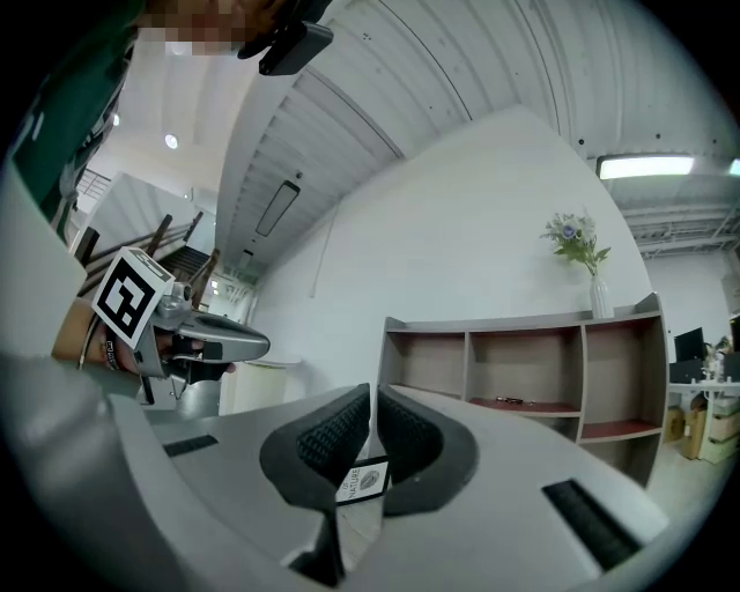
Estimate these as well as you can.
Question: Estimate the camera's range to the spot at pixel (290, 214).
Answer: That's 235.2 centimetres.

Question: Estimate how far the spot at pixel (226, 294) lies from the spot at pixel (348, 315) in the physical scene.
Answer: They're about 600.5 centimetres apart.

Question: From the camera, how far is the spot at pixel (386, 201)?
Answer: The depth is 127.6 centimetres.

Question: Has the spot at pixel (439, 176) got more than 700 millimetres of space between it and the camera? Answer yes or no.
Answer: yes

